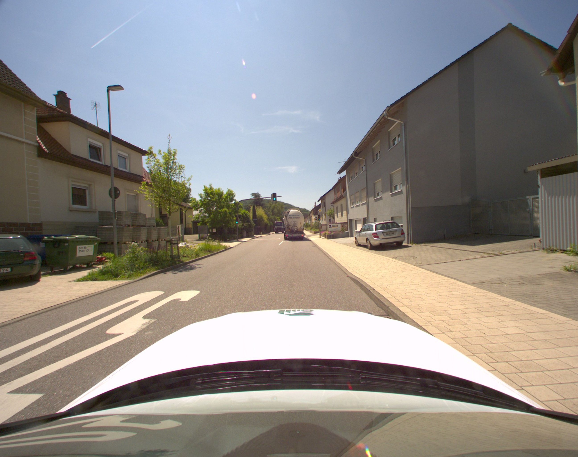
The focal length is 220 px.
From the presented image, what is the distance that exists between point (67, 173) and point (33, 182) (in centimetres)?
167

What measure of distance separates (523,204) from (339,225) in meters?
18.4

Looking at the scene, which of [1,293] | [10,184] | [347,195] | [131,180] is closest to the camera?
[1,293]

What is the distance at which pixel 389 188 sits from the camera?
46.3ft

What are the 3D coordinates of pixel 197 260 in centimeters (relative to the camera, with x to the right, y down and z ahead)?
(-471, 160, 1063)

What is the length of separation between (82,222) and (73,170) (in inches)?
111

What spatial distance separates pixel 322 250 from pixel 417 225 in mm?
5684

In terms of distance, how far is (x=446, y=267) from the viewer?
599cm

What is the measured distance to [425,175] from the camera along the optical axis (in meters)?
11.4

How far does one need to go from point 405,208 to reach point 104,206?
1812cm

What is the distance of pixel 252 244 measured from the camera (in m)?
20.9

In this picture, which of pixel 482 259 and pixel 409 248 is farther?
pixel 409 248

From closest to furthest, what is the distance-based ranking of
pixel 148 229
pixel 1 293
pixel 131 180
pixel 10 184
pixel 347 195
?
pixel 1 293 < pixel 10 184 < pixel 148 229 < pixel 131 180 < pixel 347 195

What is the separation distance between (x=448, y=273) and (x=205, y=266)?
325 inches

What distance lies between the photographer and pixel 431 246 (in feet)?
31.5

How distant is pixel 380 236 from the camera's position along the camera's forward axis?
35.6 ft

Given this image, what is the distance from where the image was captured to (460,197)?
37.3ft

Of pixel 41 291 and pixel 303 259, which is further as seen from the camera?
pixel 303 259

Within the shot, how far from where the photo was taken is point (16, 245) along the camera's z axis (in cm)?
638

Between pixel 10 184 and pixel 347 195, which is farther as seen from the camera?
pixel 347 195

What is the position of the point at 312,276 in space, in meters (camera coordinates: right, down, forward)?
(0.62, 1.53, 6.85)

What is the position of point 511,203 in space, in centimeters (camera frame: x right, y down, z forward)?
(920, -99, 911)

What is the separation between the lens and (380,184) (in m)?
15.8
